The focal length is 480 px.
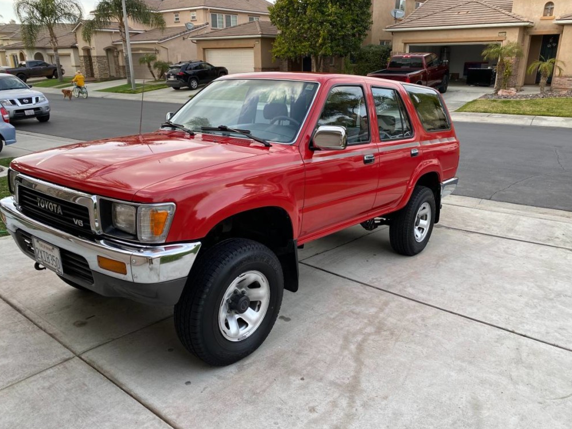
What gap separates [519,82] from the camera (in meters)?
25.8

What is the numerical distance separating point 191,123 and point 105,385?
7.57 feet

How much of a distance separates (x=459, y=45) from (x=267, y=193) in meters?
28.0

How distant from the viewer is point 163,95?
93.6 feet

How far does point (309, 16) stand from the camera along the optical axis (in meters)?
26.0

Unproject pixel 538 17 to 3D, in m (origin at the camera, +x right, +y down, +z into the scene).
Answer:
(12.81, -10.00, 24.55)

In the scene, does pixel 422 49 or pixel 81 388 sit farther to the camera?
pixel 422 49

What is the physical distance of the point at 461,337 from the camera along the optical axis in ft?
12.2

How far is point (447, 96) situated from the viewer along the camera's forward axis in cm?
2386

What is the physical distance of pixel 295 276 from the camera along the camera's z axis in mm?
3751

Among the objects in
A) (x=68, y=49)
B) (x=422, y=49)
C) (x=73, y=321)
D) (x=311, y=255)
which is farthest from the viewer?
(x=68, y=49)

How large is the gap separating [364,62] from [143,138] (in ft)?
85.9

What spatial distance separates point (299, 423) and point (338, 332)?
42.2 inches

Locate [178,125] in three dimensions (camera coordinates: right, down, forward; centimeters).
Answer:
(-97, -81, 438)

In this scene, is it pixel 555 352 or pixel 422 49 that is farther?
pixel 422 49

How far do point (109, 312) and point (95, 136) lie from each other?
36.7ft

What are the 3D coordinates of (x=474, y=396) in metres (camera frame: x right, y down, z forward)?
(1.19, 1.15, 3.06)

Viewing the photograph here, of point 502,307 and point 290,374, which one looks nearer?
point 290,374

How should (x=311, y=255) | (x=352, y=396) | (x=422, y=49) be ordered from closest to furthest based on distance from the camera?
(x=352, y=396) < (x=311, y=255) < (x=422, y=49)

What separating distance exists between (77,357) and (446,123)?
4.52m

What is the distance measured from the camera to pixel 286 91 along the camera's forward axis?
13.5 ft

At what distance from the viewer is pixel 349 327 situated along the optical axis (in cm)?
386

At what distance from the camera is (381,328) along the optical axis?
3843 millimetres
